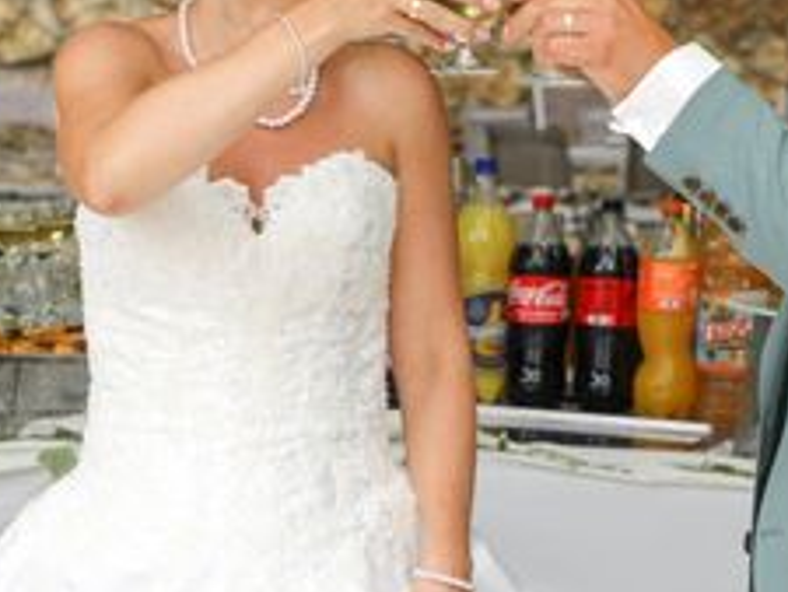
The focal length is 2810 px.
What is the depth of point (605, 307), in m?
3.55
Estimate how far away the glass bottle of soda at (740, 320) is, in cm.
352.9
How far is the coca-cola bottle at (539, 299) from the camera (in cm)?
355.1
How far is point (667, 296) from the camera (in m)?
3.51
